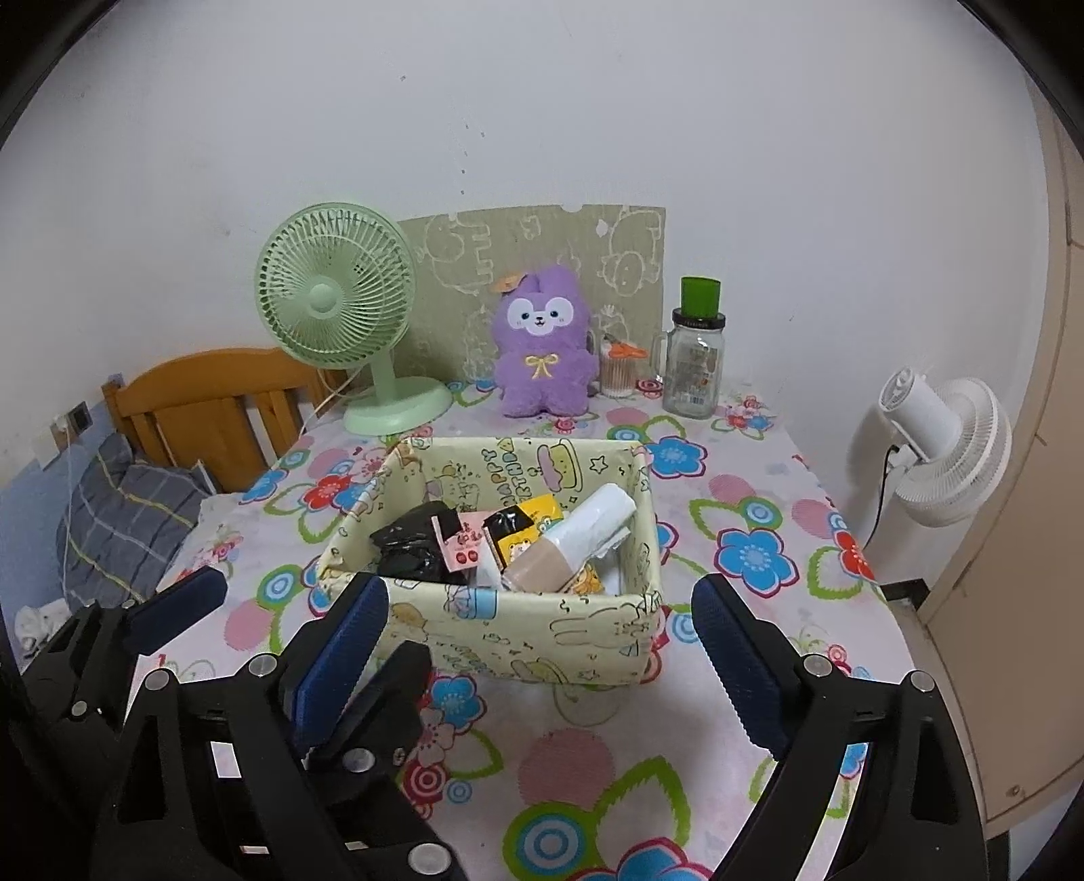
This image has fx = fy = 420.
Rotating the image by a full turn, which half holds the green fan, left or right?
left

Moving sideways at a steady speed, the green fan would exit the picture quickest by heading which way, left or right?
left

